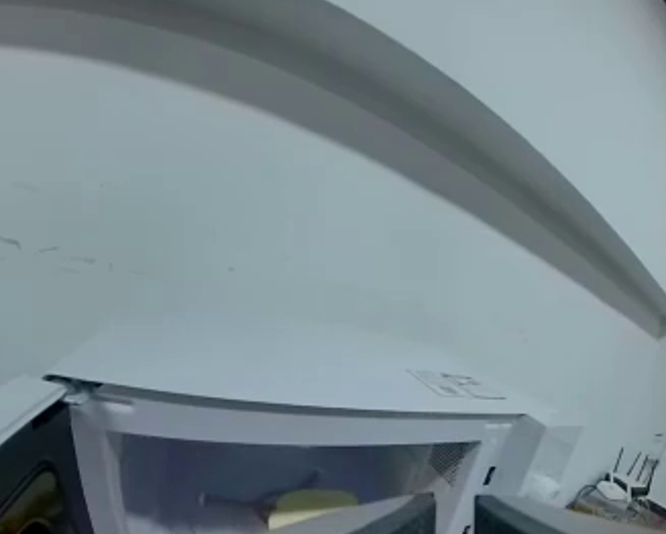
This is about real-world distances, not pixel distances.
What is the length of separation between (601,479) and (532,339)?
1.353 meters

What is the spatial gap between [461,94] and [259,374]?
0.641 metres

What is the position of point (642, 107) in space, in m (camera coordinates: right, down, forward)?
(1.078, -0.727, 0.772)

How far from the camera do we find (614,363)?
1005mm

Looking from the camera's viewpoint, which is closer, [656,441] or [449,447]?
[449,447]

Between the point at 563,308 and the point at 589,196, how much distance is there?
433 millimetres

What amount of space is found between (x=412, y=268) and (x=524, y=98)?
485 millimetres

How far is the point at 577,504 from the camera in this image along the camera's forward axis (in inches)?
37.26

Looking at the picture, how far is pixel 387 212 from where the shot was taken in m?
0.714

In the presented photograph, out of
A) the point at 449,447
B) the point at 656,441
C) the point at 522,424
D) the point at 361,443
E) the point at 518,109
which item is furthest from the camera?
the point at 656,441

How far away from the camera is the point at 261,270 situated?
650mm

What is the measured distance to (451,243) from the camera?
0.756 m

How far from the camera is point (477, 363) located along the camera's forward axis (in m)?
0.790

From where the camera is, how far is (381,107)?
0.701m

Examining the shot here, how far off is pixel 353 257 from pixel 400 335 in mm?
218

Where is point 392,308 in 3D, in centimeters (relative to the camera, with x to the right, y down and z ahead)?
(13.5, 9.6, 71.9)

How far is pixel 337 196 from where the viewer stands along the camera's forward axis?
686mm

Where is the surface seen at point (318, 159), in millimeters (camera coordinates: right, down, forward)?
(-36, -221, 675)

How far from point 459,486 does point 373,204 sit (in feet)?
1.941

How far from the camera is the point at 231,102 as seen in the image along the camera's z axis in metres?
0.628

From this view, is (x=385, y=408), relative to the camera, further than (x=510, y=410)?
No

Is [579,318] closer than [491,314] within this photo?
No

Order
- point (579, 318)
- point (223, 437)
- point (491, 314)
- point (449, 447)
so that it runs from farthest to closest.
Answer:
point (579, 318)
point (491, 314)
point (449, 447)
point (223, 437)
